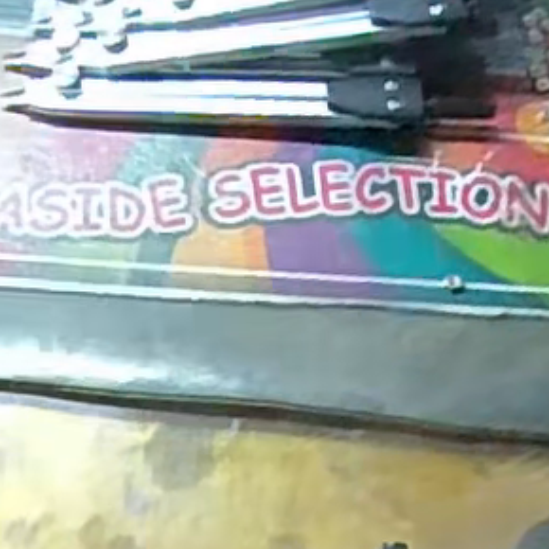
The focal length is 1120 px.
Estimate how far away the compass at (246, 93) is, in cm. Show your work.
Edges: (4, 93), (489, 102)
Actual size: about 11.7 cm
Size in pixels = sqrt((489 - 4)^2 + (102 - 93)^2) = 485 px
Depth = focal length * actual size / size in pixels = 1120 * 11.7 / 485 = 27.0 cm
